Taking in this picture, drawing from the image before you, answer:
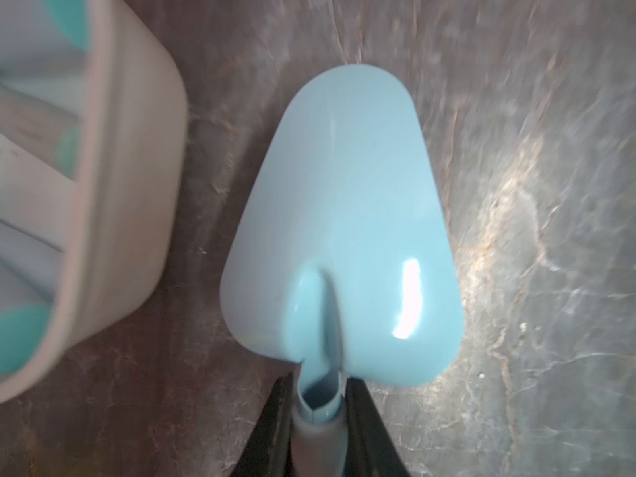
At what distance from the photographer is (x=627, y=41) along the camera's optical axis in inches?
4.71

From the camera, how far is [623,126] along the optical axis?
0.122 m

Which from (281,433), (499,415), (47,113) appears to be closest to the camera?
(281,433)

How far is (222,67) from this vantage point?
5.51 inches

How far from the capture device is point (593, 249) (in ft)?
0.415

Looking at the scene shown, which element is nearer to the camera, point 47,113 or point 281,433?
point 281,433

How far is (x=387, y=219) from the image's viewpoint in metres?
0.074

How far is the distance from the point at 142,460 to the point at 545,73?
0.946 ft

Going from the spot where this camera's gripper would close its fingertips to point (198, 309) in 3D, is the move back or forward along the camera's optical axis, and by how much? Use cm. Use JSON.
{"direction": "forward", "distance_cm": 5.4}

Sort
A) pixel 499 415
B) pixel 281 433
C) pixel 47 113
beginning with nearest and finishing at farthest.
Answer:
pixel 281 433 → pixel 47 113 → pixel 499 415

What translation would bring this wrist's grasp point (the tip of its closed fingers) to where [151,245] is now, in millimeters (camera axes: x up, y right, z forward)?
(47, -79, 31)

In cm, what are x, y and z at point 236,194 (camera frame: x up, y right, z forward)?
(2.2, -4.4, 14.4)

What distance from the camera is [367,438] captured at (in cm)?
6.6

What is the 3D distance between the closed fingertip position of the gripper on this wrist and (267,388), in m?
0.065

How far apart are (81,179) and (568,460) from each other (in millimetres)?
238

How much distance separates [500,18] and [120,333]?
25.1 centimetres

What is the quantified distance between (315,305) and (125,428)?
16.5 centimetres

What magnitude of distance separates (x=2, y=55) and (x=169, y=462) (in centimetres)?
21.0

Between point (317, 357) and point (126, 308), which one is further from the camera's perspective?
point (126, 308)

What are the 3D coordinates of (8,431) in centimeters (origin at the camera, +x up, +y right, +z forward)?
(-11.4, -19.5, 16.9)

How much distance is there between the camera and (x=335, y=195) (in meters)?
0.076

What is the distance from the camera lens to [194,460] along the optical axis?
15.5cm

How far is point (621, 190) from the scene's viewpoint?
0.405ft

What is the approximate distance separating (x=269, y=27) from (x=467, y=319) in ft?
0.560

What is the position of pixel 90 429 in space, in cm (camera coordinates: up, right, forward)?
(-10.8, -13.7, 16.2)

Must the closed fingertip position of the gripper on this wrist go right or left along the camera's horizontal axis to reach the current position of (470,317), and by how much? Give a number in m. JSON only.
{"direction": "right", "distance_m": 0.076}
